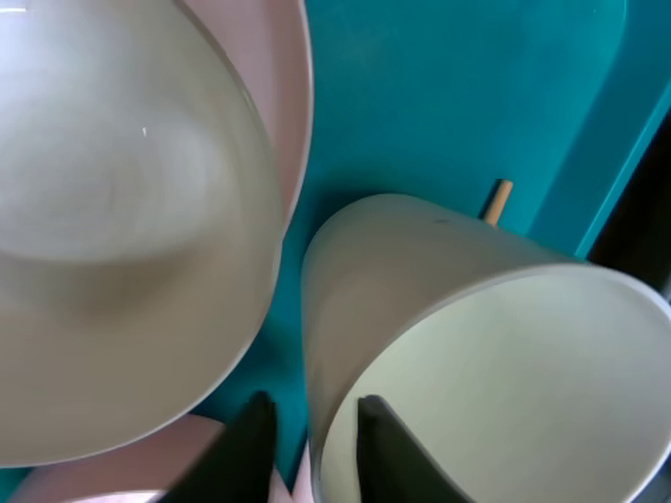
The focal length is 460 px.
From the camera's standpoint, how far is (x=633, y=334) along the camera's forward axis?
0.306 feet

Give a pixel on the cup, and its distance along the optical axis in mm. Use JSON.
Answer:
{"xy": [498, 363], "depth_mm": 133}

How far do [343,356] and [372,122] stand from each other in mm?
87

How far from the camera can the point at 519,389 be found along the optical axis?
0.411 ft

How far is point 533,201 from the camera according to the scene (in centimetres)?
16.5

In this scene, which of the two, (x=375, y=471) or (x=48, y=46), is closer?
(x=375, y=471)

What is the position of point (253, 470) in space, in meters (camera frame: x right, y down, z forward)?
(-0.013, 0.034, 0.070)

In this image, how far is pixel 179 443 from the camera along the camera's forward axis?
14.2 centimetres

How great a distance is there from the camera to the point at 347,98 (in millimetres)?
140

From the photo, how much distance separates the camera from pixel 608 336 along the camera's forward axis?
10.1 cm

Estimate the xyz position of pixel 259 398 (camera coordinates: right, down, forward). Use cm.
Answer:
(-1.5, 2.9, 8.8)

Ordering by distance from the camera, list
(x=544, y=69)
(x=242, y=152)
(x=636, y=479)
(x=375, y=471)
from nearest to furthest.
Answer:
(x=375, y=471)
(x=636, y=479)
(x=242, y=152)
(x=544, y=69)

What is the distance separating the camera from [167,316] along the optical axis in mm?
132

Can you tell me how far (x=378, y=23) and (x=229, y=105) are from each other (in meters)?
0.051

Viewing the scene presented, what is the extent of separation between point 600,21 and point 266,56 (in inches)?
4.25

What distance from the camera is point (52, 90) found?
0.116m

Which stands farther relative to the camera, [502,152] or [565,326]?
[502,152]

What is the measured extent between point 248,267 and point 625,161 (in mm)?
124
